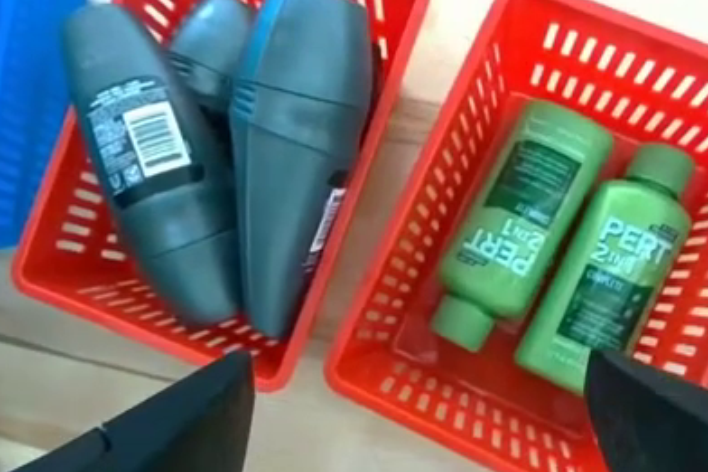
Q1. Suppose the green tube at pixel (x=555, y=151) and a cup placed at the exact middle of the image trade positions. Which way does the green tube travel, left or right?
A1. left

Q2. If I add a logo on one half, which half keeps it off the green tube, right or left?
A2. left

